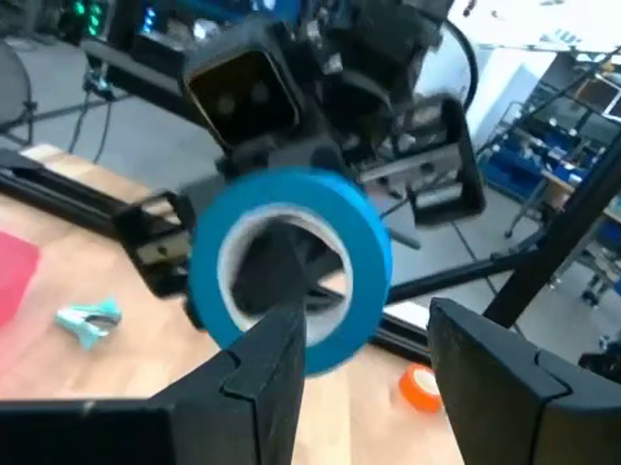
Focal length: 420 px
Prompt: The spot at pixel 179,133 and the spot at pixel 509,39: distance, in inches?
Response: It comes to 144.8in.

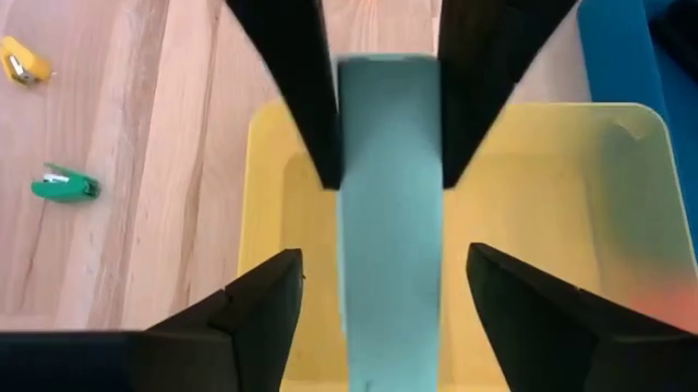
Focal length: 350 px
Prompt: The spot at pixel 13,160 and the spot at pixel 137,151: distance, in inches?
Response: It comes to 3.9in.

